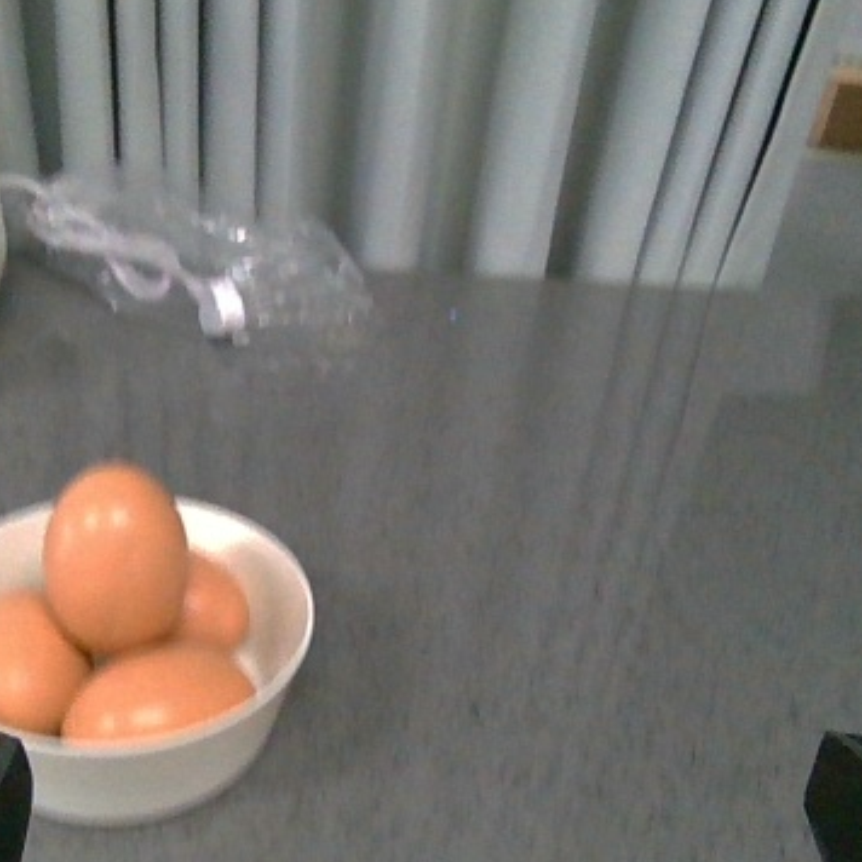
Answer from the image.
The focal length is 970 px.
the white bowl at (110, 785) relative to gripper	Left: 64 millimetres, down: 114 millimetres, forward: 113 millimetres
